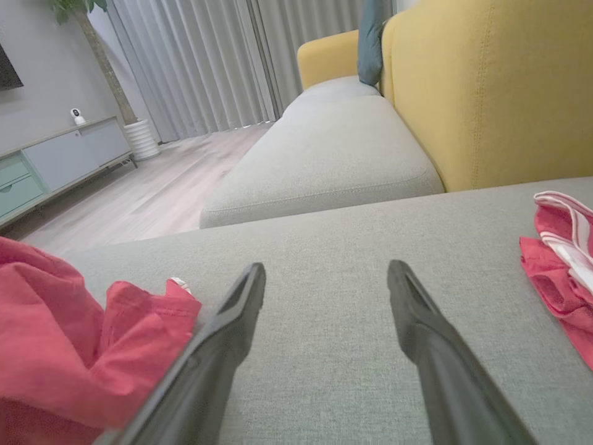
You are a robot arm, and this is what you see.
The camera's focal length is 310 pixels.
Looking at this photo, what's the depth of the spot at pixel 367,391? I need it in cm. 19.7 cm
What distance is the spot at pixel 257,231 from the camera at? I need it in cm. 46.4 cm
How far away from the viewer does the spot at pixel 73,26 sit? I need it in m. 3.056 m
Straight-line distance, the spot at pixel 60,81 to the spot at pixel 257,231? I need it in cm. 337.1 cm
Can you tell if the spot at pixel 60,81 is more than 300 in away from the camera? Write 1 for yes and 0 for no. 0
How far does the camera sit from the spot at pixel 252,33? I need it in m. 3.439 m
